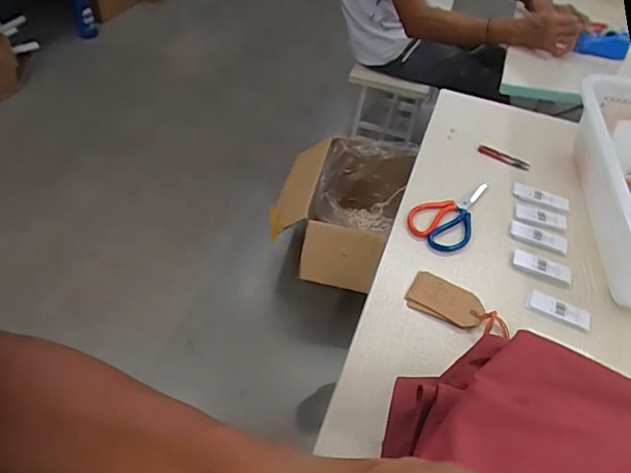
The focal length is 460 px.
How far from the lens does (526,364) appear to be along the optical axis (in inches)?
16.07

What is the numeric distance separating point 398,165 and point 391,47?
362 millimetres

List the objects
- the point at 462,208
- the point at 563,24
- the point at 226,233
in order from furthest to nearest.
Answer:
the point at 226,233 → the point at 563,24 → the point at 462,208

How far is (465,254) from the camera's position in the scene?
0.707 meters

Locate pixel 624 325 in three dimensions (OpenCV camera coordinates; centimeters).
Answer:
(43.7, 12.6, 64.4)

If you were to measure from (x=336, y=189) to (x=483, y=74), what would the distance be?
60.0 centimetres

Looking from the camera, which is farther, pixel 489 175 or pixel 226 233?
pixel 226 233

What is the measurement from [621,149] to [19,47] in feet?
7.243

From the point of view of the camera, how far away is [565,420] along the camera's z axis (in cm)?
36.7

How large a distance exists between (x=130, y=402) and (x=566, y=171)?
0.836m

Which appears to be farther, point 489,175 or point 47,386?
point 489,175

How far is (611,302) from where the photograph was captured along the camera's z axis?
664mm

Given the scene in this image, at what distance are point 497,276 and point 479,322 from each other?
0.093 m

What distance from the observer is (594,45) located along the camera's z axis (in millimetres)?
1096

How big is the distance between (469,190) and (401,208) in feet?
0.446

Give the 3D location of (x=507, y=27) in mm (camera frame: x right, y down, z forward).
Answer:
(470, -511, 1113)

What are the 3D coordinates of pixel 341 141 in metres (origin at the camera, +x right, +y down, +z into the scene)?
(0.086, -0.315, 1.515)

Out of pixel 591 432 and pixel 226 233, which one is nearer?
pixel 591 432

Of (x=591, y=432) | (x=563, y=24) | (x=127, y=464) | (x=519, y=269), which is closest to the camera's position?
(x=127, y=464)

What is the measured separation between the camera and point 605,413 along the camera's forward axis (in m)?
0.371

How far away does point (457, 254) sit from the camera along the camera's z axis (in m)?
0.705

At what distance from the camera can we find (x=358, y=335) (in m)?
0.603

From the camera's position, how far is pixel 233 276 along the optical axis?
1616 mm
